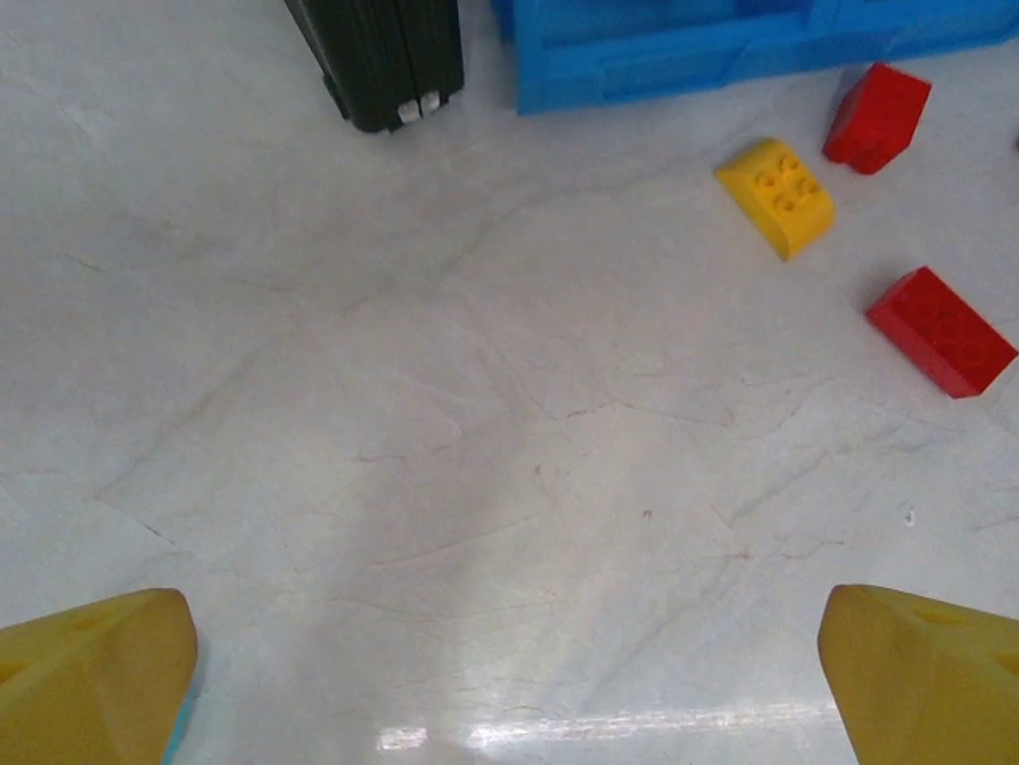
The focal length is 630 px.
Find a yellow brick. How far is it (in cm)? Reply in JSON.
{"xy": [766, 179], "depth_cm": 32.5}
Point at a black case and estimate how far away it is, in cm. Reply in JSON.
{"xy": [390, 56], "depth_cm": 27.8}
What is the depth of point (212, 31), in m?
0.36
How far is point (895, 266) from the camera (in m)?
0.34
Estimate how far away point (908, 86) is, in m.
0.32
